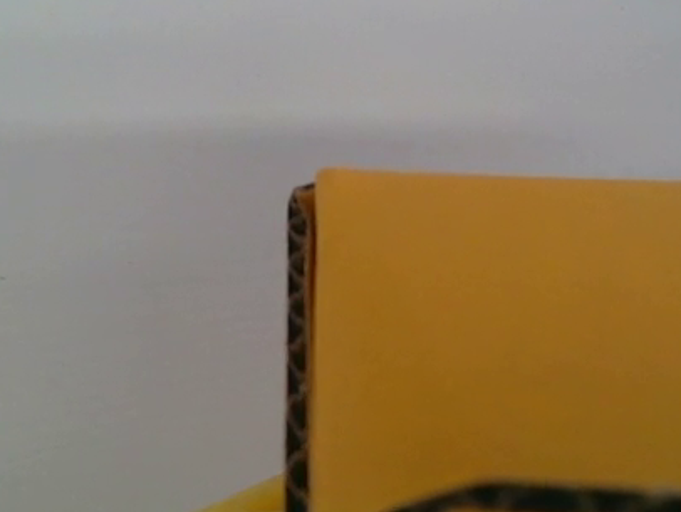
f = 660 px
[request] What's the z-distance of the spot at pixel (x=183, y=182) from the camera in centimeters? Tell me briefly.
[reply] Roughly 26.8 cm from the viewpoint.
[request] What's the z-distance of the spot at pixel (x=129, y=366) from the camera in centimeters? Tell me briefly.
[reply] Roughly 22.4 cm from the viewpoint.
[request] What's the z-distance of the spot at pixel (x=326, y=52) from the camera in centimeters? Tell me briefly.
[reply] Roughly 33.2 cm from the viewpoint.
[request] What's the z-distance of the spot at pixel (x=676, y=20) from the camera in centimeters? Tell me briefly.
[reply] Roughly 45.9 cm from the viewpoint.
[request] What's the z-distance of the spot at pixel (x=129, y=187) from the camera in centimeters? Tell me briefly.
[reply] Roughly 25.9 cm from the viewpoint.
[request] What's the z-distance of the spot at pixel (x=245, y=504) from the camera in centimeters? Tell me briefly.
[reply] Roughly 7.9 cm from the viewpoint.
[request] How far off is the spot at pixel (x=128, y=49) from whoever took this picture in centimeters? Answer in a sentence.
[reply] I'd estimate 29.4 cm.
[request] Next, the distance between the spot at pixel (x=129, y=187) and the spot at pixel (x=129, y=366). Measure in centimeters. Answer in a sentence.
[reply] It comes to 7.5 cm.
